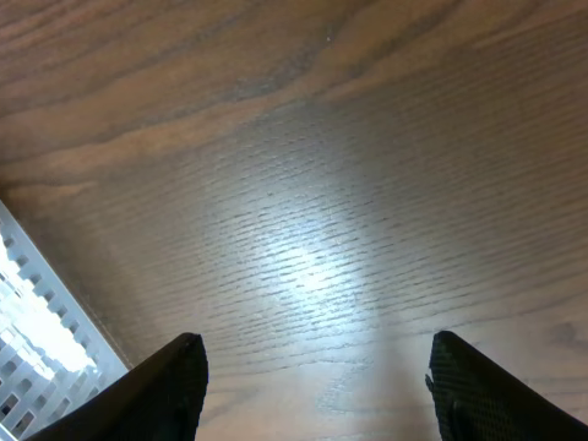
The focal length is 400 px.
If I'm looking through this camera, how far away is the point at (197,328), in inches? 11.0
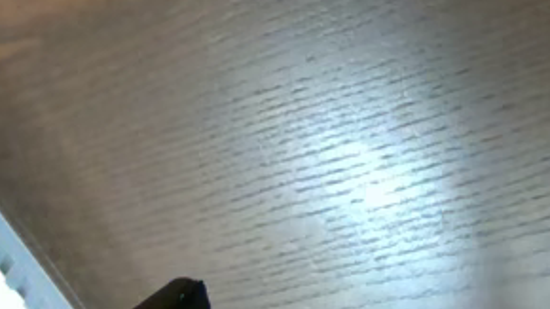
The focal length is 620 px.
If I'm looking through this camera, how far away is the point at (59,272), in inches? 12.1
